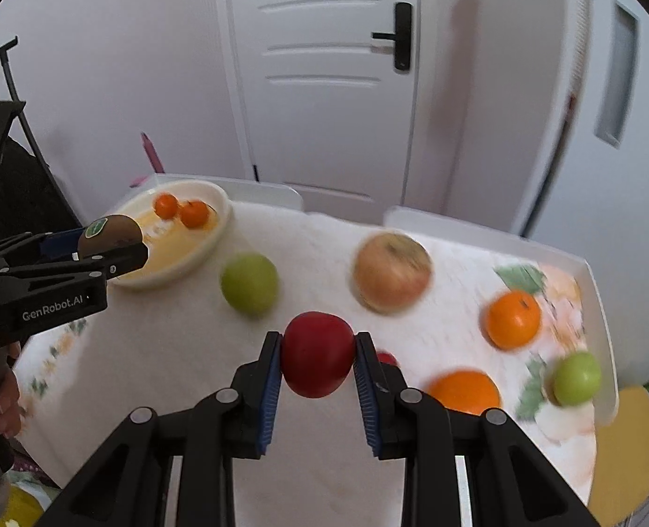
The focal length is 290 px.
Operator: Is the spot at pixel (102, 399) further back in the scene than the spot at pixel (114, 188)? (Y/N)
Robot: N
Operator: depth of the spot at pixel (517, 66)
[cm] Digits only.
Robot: 28.1
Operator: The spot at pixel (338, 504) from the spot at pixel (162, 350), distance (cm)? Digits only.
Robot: 19.5
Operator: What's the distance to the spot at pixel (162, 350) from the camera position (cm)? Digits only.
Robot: 22.1
